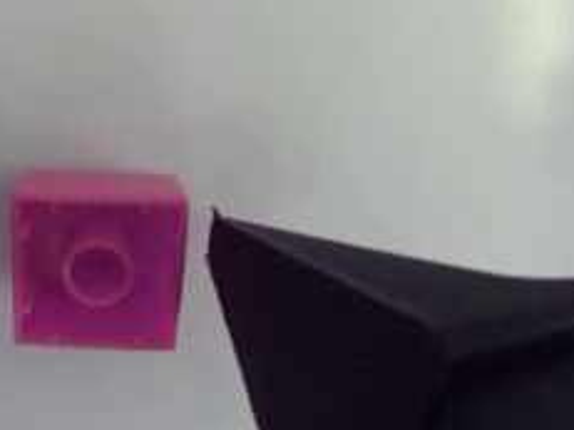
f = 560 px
Question: farther from camera: the surface at (x=483, y=8) than the pink brick at pixel (x=95, y=257)? Reply YES or NO.
Answer: YES.

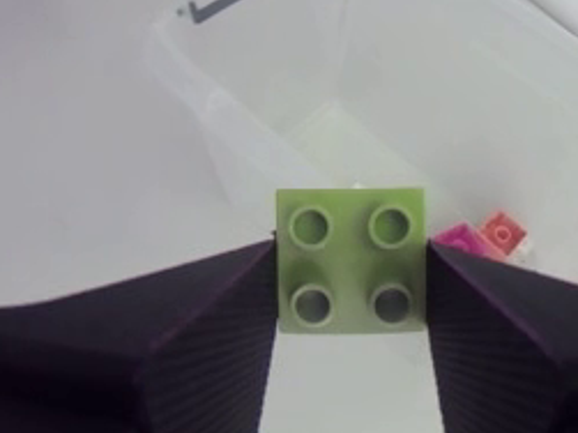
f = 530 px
Question: farther from camera: the pink brick at pixel (x=500, y=233) than the surface at (x=516, y=339)? Reply YES or NO.
Answer: YES.

